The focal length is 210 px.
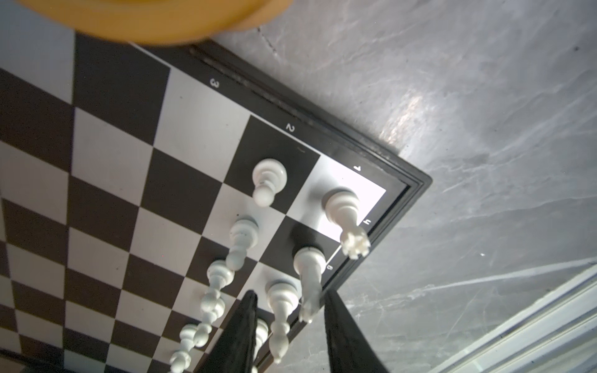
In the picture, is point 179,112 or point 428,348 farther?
point 428,348

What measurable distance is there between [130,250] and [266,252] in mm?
84

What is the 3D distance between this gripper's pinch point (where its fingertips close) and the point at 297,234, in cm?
3.2

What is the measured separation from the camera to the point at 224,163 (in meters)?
0.100

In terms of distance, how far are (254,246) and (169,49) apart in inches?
3.73

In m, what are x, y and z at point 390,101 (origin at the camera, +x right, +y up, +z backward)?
(0.049, 0.038, -0.103)

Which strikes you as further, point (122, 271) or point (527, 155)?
point (122, 271)

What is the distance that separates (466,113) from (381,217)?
0.208 ft

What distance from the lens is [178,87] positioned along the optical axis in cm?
8.8

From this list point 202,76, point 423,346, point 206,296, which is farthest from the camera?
point 423,346

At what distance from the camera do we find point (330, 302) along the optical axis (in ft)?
0.273

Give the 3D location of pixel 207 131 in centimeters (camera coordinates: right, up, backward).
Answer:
(-3.8, 2.2, -9.5)

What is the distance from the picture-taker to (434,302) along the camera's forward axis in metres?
0.158

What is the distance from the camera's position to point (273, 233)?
116 millimetres

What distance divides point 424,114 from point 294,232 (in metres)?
0.088

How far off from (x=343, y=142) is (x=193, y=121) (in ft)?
0.221

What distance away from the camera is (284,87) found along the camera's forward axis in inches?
3.35

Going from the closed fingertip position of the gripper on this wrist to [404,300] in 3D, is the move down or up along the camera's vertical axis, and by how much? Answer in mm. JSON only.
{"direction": "down", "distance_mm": 32}

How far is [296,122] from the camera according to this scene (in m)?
0.091

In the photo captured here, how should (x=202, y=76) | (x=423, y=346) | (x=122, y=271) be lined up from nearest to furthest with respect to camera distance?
(x=202, y=76), (x=122, y=271), (x=423, y=346)

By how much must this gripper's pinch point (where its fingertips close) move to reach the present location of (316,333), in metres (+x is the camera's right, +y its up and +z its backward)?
(0.023, -0.071, -0.088)

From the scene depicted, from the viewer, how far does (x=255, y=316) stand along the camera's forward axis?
0.302ft

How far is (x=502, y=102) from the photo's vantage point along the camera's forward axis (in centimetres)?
10.1

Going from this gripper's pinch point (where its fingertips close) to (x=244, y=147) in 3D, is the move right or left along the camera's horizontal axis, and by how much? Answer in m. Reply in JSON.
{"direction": "left", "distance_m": 0.021}

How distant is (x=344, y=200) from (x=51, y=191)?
0.156 m

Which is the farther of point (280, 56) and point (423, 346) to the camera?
point (423, 346)

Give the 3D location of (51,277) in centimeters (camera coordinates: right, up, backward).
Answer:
(-16.5, -6.1, -14.3)
